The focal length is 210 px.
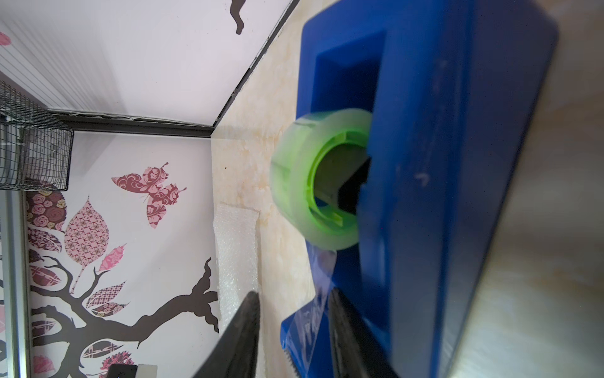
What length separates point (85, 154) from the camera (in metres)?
0.572

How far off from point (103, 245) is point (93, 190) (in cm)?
14.4

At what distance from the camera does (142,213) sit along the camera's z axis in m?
0.631

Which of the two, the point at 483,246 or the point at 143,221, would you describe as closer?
the point at 483,246

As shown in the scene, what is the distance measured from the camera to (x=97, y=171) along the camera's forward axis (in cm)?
58.3

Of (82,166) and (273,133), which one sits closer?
(273,133)

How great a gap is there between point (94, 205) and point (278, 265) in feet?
2.013

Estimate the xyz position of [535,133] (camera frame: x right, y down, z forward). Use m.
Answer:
(0.086, -0.016, 0.075)

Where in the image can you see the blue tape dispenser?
(441,163)

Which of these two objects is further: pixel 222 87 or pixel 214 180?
pixel 214 180

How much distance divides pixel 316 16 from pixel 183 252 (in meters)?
0.754

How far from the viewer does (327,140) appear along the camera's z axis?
6.8 cm

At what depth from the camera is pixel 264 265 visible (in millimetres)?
308

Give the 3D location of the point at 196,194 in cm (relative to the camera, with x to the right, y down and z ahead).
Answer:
(-33.1, 3.4, 70.6)

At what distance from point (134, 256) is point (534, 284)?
2.601ft

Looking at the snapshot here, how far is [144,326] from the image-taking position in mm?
623

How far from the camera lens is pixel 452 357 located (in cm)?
9.9

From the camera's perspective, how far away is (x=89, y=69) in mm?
394
